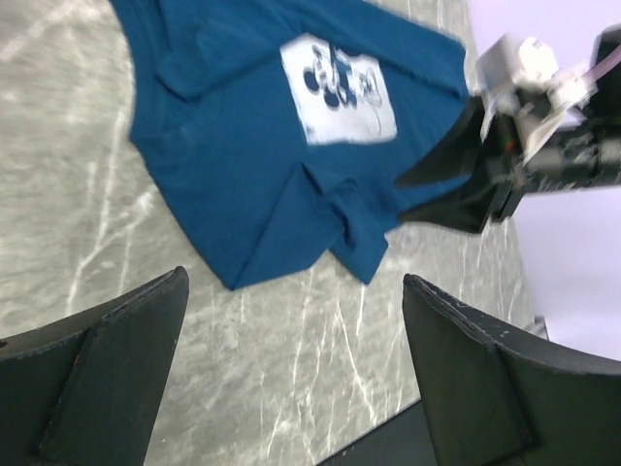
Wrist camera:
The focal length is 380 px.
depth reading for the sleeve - 369 millimetres
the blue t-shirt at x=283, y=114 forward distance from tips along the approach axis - 277 millimetres
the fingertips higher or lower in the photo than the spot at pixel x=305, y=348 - higher
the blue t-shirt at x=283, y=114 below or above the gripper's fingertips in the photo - above
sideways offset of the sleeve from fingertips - left: 63 millimetres
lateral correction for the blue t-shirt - left
